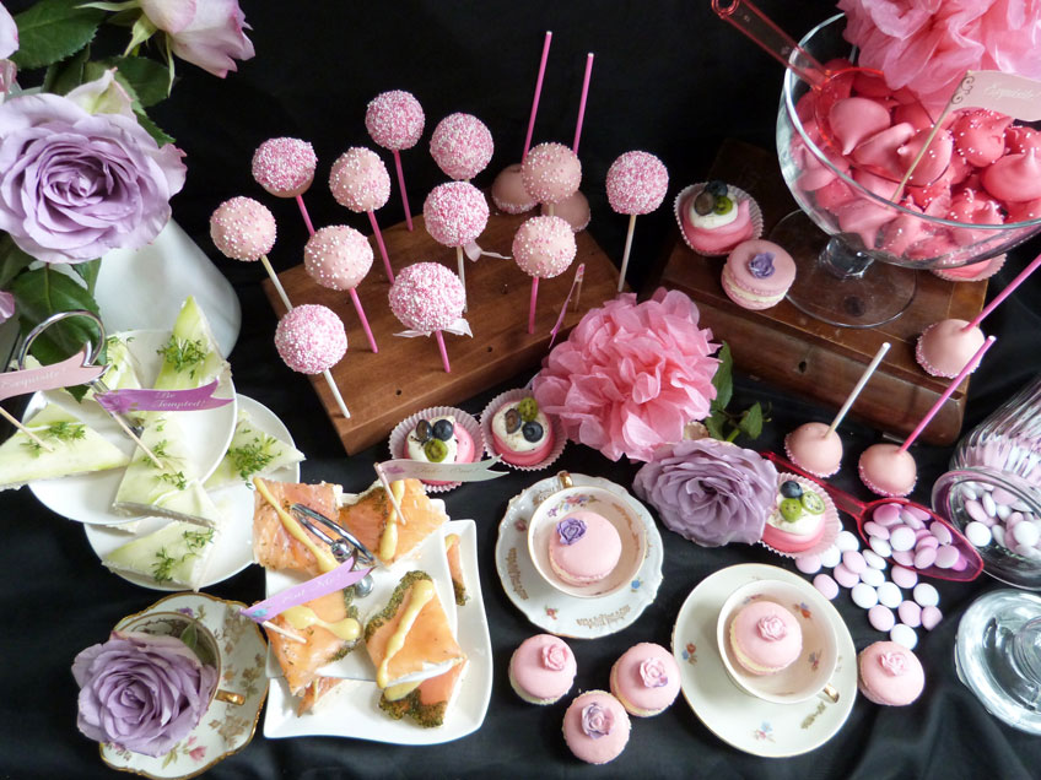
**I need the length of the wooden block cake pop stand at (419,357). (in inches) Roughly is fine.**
Maybe 10 inches.

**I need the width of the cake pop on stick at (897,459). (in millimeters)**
38 millimeters or so.

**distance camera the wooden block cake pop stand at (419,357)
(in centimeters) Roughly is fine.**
Estimated at 85 centimeters.

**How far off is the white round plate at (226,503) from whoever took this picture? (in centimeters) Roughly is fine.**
Roughly 79 centimeters.

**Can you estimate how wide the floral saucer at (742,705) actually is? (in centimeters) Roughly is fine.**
roughly 13 centimeters

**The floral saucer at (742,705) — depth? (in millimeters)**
It's roughly 762 millimeters from the lens.

